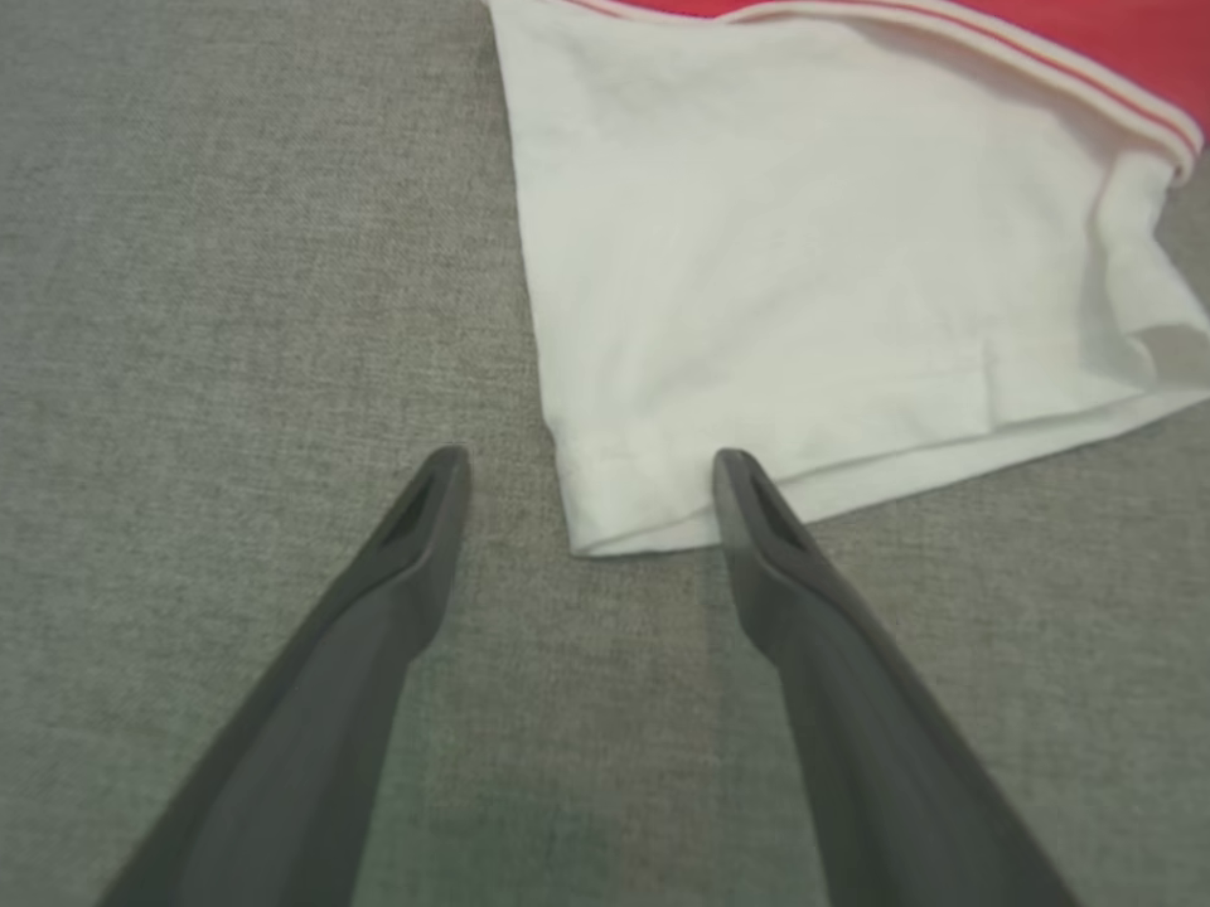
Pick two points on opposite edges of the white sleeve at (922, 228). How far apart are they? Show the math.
Actual size ≈ 13.3 cm
Opposite edges: (527, 282), (1168, 196)
Size in the image = √((1168 - 527)² + (282 - 196)²) = 647 px
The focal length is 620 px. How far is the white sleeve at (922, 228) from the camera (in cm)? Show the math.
Depth = focal length · actual size / size in the image = 620 · 13.3 / 647 = 12.7 cm
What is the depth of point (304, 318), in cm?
11.7
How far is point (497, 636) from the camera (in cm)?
10.0
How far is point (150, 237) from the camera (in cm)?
12.3
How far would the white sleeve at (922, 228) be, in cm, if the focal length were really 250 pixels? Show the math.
Depth = focal length · actual size / size in the image = 250 · 13.3 / 647 = 5.1 cm
